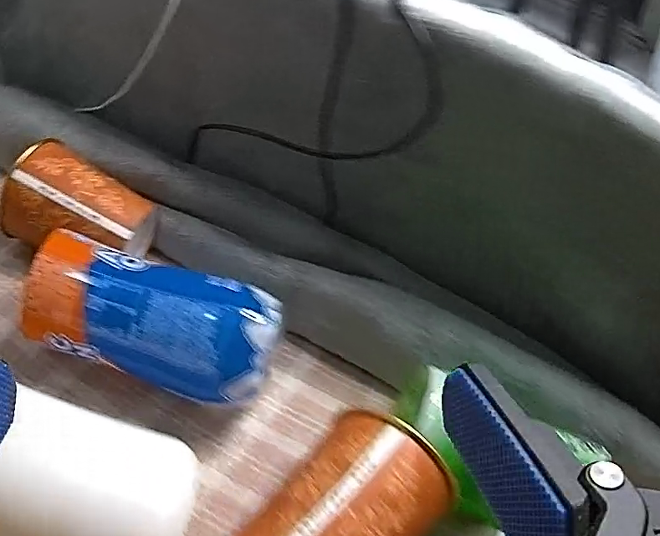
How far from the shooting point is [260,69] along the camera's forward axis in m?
0.280

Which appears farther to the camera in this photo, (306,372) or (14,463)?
(306,372)

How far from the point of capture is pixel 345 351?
302mm

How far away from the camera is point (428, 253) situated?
30.3 cm

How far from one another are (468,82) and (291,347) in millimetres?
180

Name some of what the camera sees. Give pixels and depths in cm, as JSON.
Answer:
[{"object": "orange-and-blue can", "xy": [147, 323], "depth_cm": 22.2}, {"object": "grey cushion", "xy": [514, 155], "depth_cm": 25.1}, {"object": "orange cup", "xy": [340, 515], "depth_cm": 18.1}]

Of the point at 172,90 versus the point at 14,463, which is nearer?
the point at 14,463

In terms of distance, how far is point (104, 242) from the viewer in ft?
0.867

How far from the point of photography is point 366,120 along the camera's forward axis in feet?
0.891

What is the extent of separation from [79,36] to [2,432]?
1.080 ft

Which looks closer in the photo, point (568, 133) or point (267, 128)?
point (568, 133)

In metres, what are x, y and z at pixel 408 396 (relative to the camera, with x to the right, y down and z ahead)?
(0.039, 0.061, 0.240)

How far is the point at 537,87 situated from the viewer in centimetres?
23.0

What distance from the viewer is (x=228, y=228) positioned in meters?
0.315

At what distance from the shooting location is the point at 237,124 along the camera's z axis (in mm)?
308

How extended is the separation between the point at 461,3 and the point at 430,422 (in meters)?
0.212

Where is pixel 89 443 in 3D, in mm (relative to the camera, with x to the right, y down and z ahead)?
(-81, 64, 160)

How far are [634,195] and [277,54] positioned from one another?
0.210 metres
